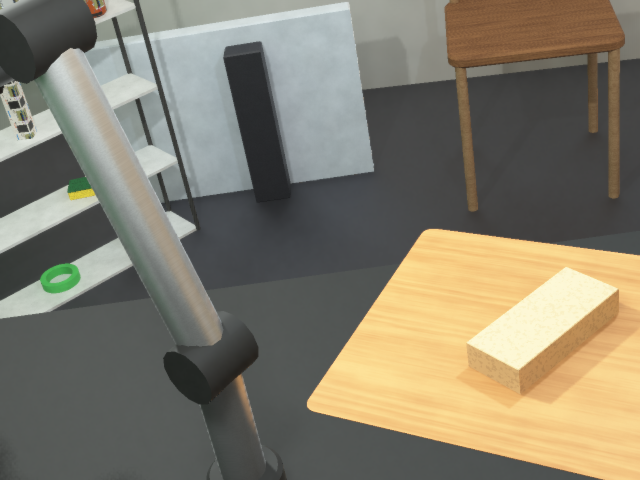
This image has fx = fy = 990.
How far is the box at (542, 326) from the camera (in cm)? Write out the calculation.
Real span ≈ 7.3 cm
Opposite edges: (521, 301), (566, 354)
Span in the image = √((566 - 521)² + (354 - 301)²) = 70 px
Distance = focal length × real span / span in the image = 990 × 7.3 / 70 = 103.2 cm
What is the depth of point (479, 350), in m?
0.986
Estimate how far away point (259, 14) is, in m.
3.392
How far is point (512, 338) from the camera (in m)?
0.991
